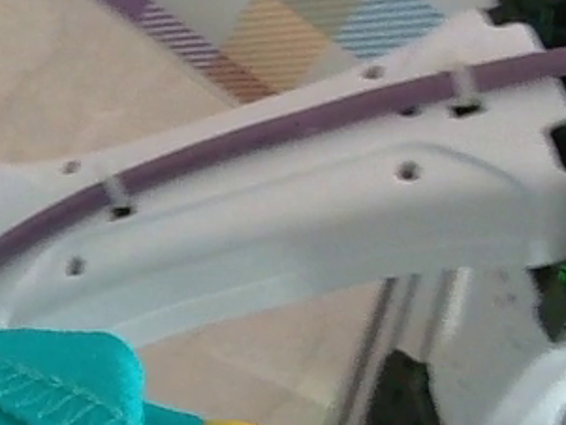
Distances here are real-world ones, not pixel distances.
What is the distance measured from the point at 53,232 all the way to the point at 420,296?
21.05 inches

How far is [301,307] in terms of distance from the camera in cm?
61.8

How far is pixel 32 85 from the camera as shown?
1.968 feet

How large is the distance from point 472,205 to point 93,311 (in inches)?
4.29

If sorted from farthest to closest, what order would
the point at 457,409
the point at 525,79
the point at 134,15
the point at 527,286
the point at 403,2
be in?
the point at 134,15 > the point at 403,2 > the point at 457,409 > the point at 527,286 > the point at 525,79

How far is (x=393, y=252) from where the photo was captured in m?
0.212

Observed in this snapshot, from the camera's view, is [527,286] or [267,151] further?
[527,286]

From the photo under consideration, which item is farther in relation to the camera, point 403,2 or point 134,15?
point 134,15

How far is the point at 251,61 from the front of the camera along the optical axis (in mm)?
769

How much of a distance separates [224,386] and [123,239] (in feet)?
1.179

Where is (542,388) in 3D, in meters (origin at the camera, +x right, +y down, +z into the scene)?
(0.124, 0.084, 0.374)

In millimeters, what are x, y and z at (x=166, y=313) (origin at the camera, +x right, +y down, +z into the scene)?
(-35, 30, 220)

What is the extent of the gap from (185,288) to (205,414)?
331 millimetres

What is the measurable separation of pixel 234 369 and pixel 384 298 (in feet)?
0.596

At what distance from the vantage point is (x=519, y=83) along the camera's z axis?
195 mm

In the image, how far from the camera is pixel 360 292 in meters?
0.664

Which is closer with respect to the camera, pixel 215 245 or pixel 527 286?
pixel 215 245

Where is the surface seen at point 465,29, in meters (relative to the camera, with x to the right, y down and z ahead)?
(0.050, -0.050, 0.207)

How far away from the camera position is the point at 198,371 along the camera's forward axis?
0.535 meters

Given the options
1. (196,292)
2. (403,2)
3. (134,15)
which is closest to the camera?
(196,292)

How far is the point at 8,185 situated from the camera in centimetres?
21.9

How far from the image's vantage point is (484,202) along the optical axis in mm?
195

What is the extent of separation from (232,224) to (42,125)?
1.415ft
